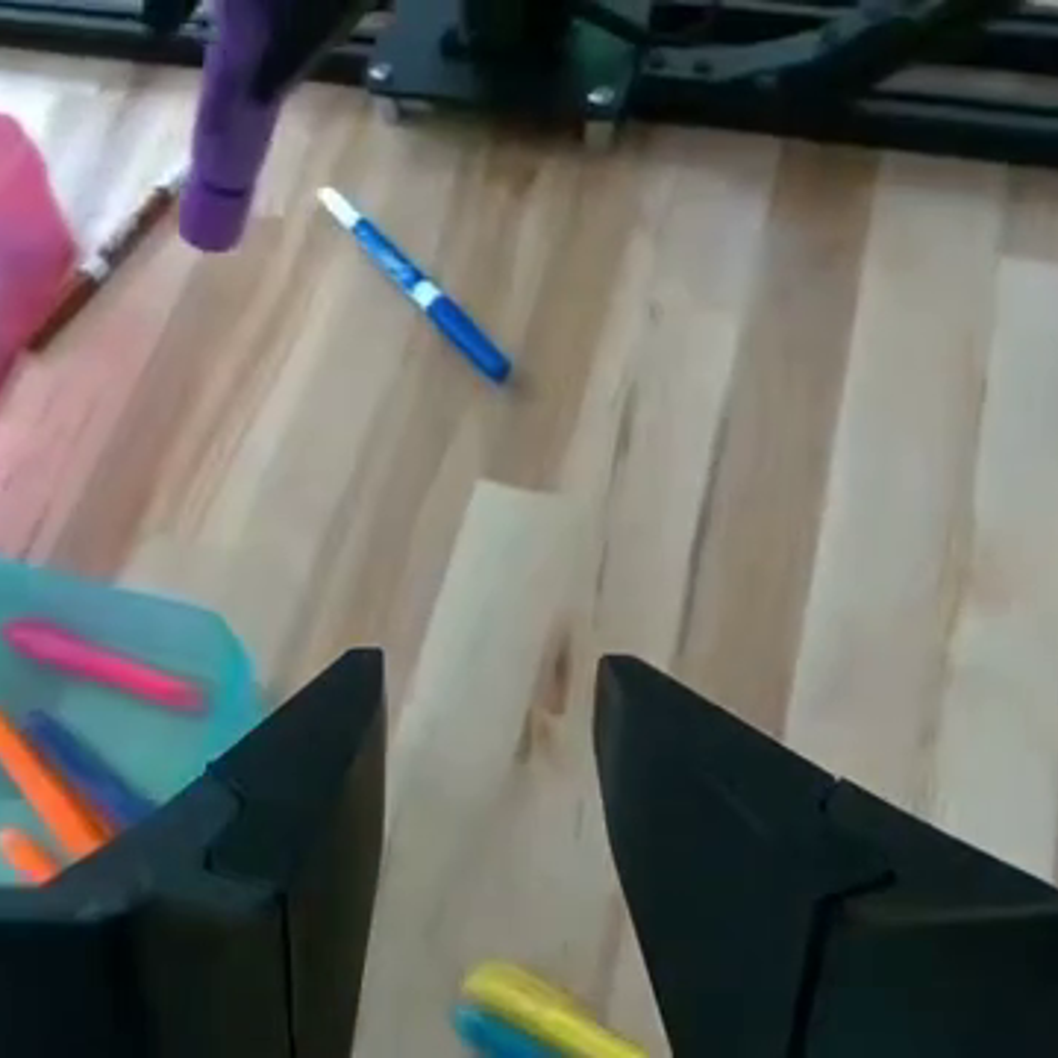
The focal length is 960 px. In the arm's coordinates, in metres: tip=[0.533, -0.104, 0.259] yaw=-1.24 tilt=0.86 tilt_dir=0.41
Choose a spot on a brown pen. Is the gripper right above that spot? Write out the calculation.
Brown pen: at (110, 239)
Spot straight below the gripper: (525, 943)
Error right in the image: about -0.180 m
Error up in the image: about 0.311 m
Image right, in the arm's axes = (cos(yaw), sin(yaw)) = (cos(-1.24), sin(-1.24)) = (0.325, -0.946)
Image up, in the arm's axes = (-sin(yaw), cos(yaw)) = (0.946, 0.325)
Move = error right * image right + error up * image up = -0.180 * (0.325, -0.946) + 0.311 * (0.946, 0.325) = (0.236, 0.271) m
New position = tip + move = (0.533, -0.104) + (0.236, 0.271) = (0.769, 0.167) m
Distance to move = sqrt(0.236^2 + 0.271^2) = 0.359 m
Lined up (within 0.02 m)? 0.359 >= 0.02, so no
